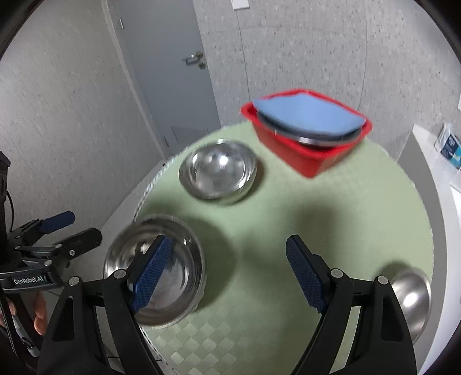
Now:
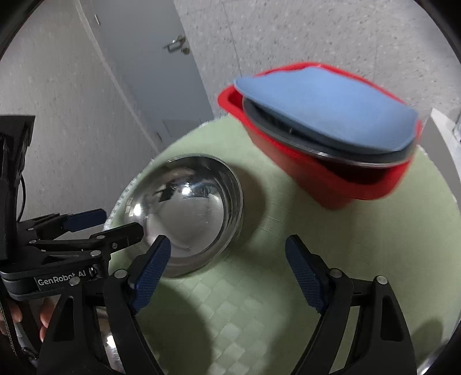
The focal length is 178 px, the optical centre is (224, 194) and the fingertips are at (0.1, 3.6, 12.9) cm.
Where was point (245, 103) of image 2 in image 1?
[258, 114]
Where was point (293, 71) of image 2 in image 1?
[289, 96]
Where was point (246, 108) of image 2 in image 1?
[258, 117]
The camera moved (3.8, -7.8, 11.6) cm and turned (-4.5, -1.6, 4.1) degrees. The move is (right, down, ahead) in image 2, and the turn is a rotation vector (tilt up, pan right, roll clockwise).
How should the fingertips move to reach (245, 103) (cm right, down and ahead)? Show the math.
Match in image 1: (258, 114)
Lens distortion: too large to triangulate
Estimated depth ≈ 16.4 cm
Right of the camera ≈ 2.1 cm
Down from the camera ≈ -9.2 cm
From the fingertips = (right, down, depth) − fingertips = (2.1, -9.2, 16.4) − (0.1, 3.6, 12.9) = (2.0, -12.8, 3.5) cm
If I closed now, would that point be between the fingertips? no
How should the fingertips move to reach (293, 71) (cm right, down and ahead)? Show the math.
Match in image 1: (289, 96)
Lens distortion: too large to triangulate
Estimated depth ≈ 18.8 cm
Right of the camera ≈ 9.4 cm
Down from the camera ≈ -16.7 cm
From the fingertips = (right, down, depth) − fingertips = (9.4, -16.7, 18.8) − (0.1, 3.6, 12.9) = (9.3, -20.3, 5.9) cm
If I closed now, would that point be between the fingertips? no
